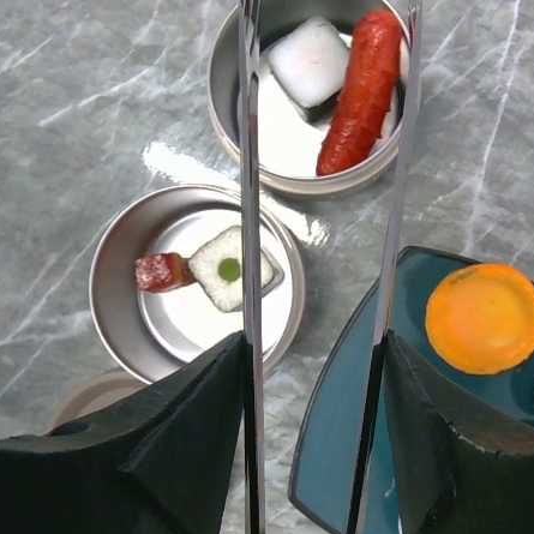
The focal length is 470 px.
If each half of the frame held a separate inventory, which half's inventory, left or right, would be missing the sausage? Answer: Left.
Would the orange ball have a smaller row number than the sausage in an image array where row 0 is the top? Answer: No.
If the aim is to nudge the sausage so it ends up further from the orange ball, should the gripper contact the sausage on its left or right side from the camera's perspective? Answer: Right.
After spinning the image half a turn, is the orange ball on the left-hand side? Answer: Yes.
